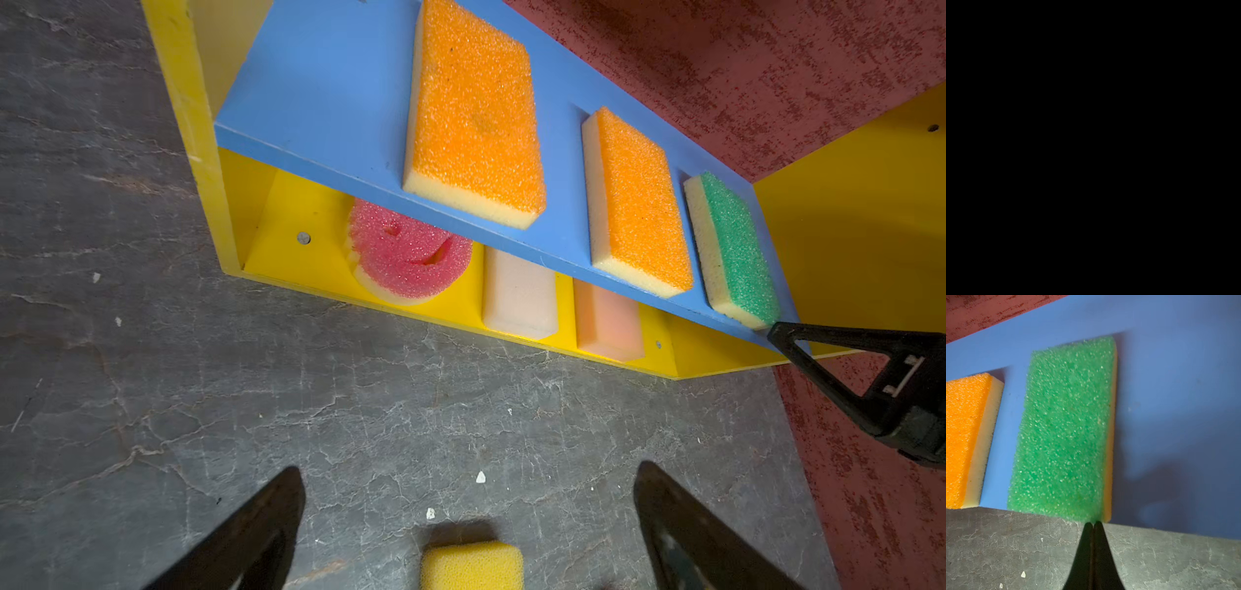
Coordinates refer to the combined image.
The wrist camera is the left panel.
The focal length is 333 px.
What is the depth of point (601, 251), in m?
0.198
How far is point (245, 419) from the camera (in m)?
0.214
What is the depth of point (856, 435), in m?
0.534
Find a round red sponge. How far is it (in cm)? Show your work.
Pixel: (410, 252)
Edge pixels: (349, 240), (455, 281)
Apparent size = √((455 - 349)² + (281 - 240)²) = 114 px
True size ≈ 8.4 cm
Distance from the camera = focal length · true size / apparent size = 333 · 8.4 / 114 = 24.5 cm
